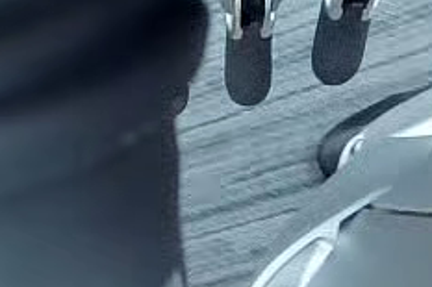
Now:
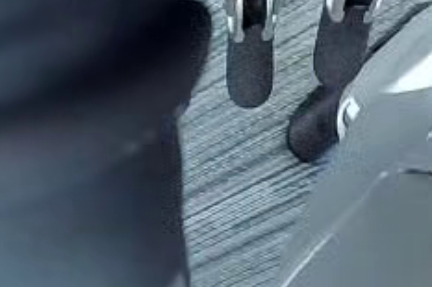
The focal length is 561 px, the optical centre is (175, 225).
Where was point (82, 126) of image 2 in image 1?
on the gripper
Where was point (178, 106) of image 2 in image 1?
on the gripper
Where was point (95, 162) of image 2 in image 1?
on the gripper
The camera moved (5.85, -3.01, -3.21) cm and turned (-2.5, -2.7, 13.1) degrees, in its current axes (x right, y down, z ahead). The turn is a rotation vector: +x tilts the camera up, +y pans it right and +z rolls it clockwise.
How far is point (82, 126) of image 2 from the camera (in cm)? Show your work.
In image 1: it moves with the camera, so can't triangulate
Depth ~ 4.6 cm
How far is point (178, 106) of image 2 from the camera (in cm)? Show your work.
In image 1: it moves with the camera, so can't triangulate
Depth ~ 5.5 cm
